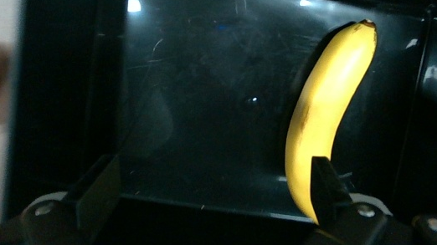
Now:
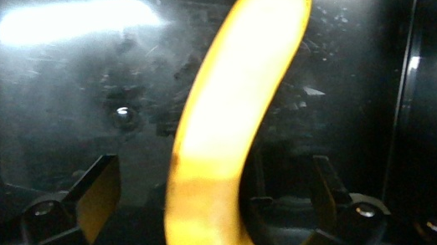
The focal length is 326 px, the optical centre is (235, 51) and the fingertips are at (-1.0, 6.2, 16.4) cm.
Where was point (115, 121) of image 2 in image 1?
[246, 106]
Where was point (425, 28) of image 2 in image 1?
[432, 56]
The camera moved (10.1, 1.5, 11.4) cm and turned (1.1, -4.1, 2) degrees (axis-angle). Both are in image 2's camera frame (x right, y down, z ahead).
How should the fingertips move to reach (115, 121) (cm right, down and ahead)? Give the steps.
In image 1: (246, 106)
Lens distortion: small
With the camera's turn undone = (246, 106) rotated by (-1.1, 4.1, -2) degrees = (272, 112)
Disparity in x = 272 - 115 = 157 px
Pixels from centre = 272 - 235 = 37 px
Depth = (focal length * move right - pixels from centre * move ahead) / disparity = (326 * 10.1 - 37 * 11.4) / 157 = (3292.6 - 421.8) / 157 = 2870.8 / 157 = 18.3 cm
Right of the camera = (x - centre x) * depth / focal length = (115 - 235) * 18.3 / 326 = -6.7 cm
Down from the camera = (y - centre y) * depth / focal length = (121 - 51) * 18.3 / 326 = 3.9 cm
From the fingertips = (right, down, depth) - fingertips = (-6.7, 3.9, 18.3) - (-1.0, 6.2, 16.4) = (-5.7, -2.3, 1.9) cm
If I closed now, would that point be between the fingertips? no
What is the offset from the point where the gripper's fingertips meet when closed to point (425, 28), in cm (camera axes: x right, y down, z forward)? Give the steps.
In image 1: (432, 56)
Lens distortion: small
With the camera's turn undone = (432, 56) rotated by (-1.1, 4.1, -2) degrees = (466, 55)
Disparity in x = 466 - 425 = 41 px
Pixels from centre = 466 - 235 = 231 px
Depth = (focal length * move right - pixels from centre * move ahead) / disparity = (326 * 10.1 - 231 * 11.4) / 41 = (3292.6 - 2633.4) / 41 = 659.2 / 41 = 16.1 cm
Right of the camera = (x - centre x) * depth / focal length = (425 - 235) * 16.1 / 326 = 9.4 cm
Down from the camera = (y - centre y) * depth / focal length = (28 - 51) * 16.1 / 326 = -1.1 cm
From the fingertips = (right, down, depth) - fingertips = (9.4, -1.1, 16.1) - (-1.0, 6.2, 16.4) = (10.4, -7.3, -0.3) cm
If I closed now, would that point be between the fingertips? no
